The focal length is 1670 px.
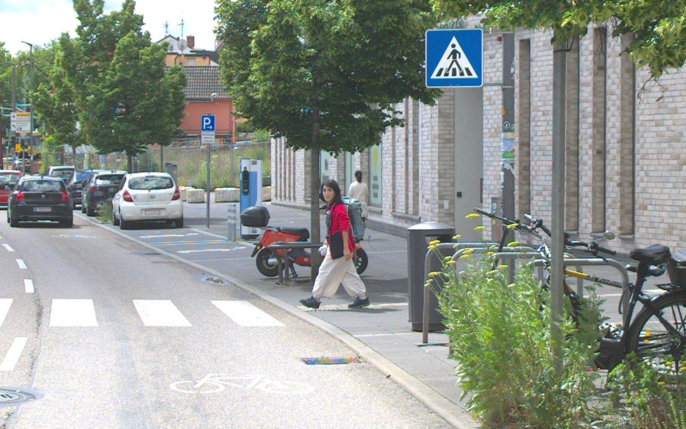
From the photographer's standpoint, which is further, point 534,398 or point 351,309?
point 351,309

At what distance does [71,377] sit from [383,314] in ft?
20.4

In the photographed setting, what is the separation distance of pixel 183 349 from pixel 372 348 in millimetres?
1735

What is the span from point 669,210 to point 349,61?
17.8 feet

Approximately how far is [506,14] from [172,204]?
3407cm

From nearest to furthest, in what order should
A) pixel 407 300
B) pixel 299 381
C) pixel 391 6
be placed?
pixel 299 381 → pixel 407 300 → pixel 391 6

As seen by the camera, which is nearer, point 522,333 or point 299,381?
point 522,333

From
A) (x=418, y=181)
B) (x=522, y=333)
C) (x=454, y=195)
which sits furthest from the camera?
(x=418, y=181)

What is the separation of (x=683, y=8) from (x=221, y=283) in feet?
57.4

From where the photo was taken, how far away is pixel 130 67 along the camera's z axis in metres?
48.8

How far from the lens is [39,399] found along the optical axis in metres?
11.7

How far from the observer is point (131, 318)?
1847 centimetres

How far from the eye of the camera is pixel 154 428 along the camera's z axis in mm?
10317

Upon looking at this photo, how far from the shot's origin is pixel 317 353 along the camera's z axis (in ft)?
49.2

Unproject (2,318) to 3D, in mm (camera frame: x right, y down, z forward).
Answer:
(-3691, 1122, 17971)

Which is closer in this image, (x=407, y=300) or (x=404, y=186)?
(x=407, y=300)

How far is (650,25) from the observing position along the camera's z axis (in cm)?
812

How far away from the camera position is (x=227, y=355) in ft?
48.3

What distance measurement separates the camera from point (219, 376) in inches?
516

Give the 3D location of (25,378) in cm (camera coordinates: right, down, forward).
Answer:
(-244, 125, 1274)

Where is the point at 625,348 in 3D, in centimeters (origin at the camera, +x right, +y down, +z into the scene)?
(188, 88, 1112)

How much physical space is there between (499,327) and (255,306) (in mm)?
10822

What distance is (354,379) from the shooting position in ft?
43.1
